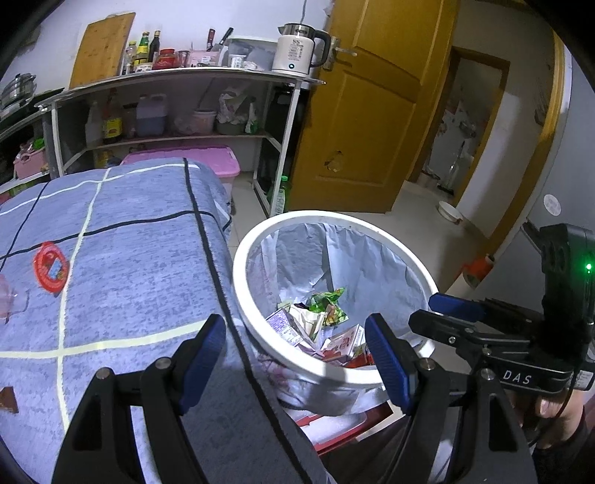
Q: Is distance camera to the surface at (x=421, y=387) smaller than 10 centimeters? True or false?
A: True.
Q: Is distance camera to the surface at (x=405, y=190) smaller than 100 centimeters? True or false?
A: False.
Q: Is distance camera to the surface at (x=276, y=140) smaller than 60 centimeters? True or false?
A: False.
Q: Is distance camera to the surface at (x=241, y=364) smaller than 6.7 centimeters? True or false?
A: False.
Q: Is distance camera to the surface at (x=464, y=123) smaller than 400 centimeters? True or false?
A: True.
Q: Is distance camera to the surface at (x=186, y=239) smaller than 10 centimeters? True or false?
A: False.
